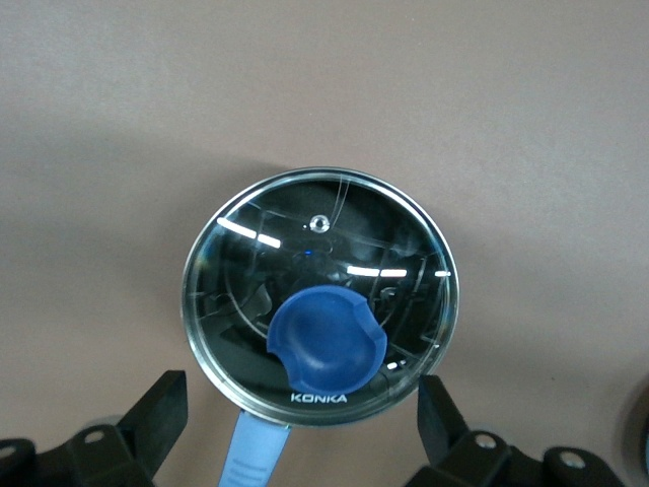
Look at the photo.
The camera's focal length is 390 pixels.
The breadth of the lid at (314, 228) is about seventeen centimetres.
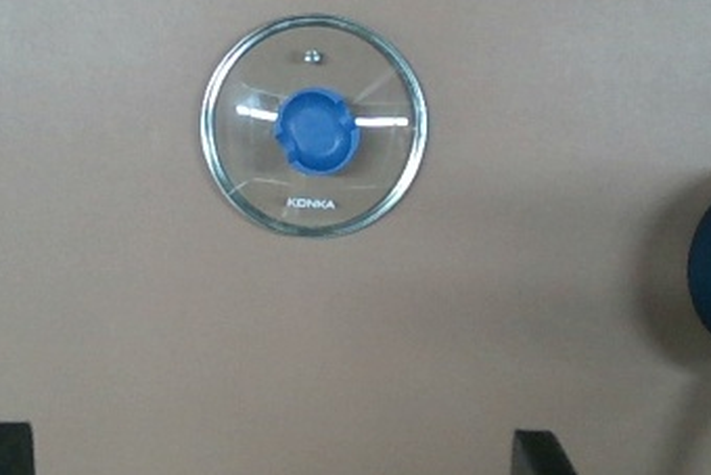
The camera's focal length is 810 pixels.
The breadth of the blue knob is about five centimetres.
